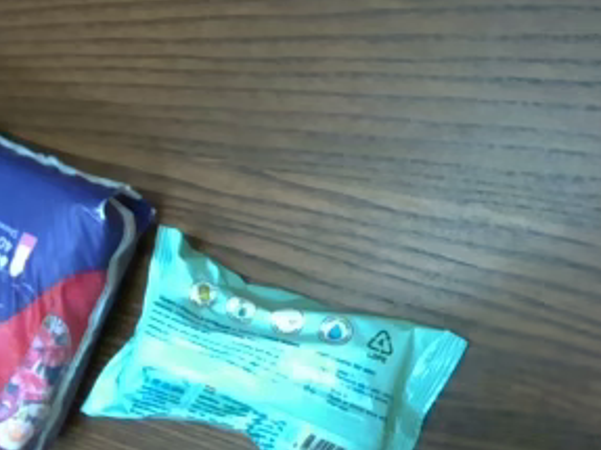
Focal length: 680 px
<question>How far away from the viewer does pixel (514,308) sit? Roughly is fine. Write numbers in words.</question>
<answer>twenty-six centimetres</answer>
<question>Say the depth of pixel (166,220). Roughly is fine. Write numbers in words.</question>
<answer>thirty centimetres</answer>
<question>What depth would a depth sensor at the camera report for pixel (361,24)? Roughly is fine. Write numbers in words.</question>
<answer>twenty-nine centimetres</answer>
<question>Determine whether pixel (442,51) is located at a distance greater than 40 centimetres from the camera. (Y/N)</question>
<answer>N</answer>
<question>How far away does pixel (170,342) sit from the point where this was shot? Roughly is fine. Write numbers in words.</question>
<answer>twenty-six centimetres</answer>
